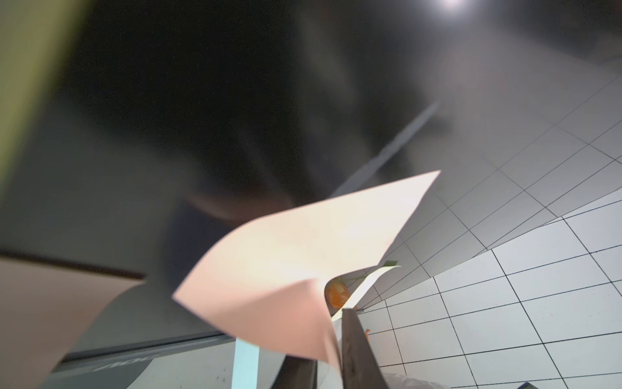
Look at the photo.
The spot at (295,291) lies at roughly 3 in from the camera.
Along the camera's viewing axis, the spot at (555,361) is 18 in out.
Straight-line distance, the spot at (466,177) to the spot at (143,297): 4 in.
